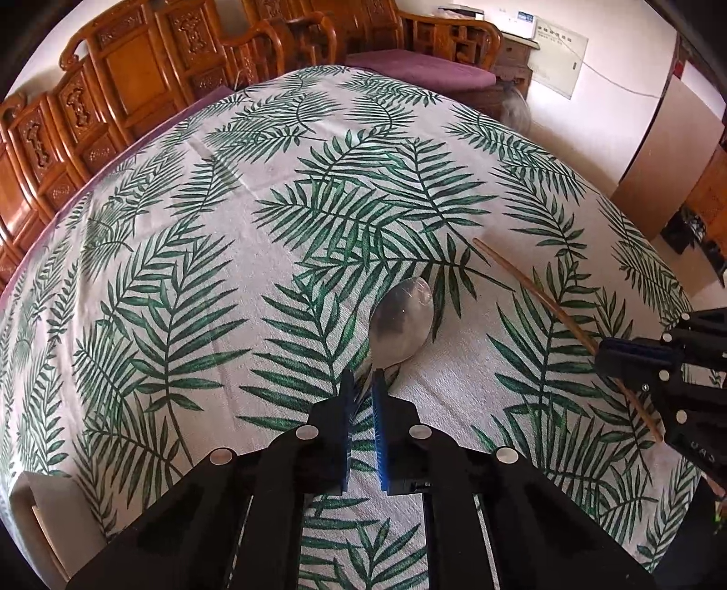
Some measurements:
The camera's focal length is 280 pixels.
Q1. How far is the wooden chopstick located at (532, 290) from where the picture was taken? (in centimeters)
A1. 15.2

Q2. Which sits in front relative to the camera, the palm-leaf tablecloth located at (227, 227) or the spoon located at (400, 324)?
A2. spoon

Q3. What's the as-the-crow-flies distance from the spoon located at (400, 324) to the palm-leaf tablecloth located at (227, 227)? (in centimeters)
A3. 14.5

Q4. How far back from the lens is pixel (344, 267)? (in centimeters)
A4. 16.2

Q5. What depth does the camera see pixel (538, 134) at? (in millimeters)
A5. 1150

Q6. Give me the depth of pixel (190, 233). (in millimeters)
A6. 184

